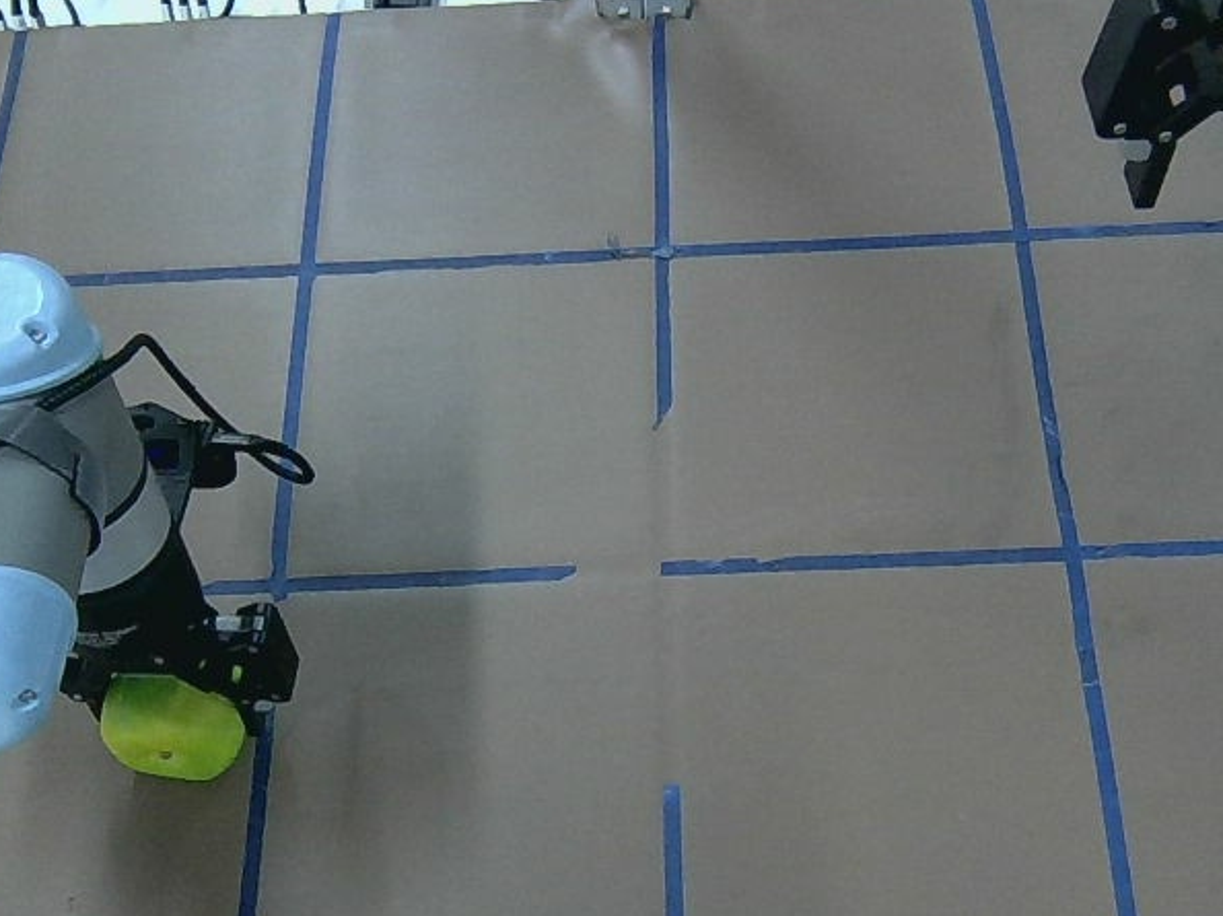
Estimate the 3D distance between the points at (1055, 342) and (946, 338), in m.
0.071
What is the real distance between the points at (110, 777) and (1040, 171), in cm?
72.5
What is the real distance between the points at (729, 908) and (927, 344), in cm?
39.2
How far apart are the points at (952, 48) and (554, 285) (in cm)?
34.4
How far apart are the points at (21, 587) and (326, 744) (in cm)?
33.5
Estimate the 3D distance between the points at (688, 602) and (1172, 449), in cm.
32.0
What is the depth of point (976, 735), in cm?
83.0
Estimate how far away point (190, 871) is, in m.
0.824
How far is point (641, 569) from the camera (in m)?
0.883
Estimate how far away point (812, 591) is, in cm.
86.9
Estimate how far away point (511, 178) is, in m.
1.012
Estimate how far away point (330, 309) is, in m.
0.980
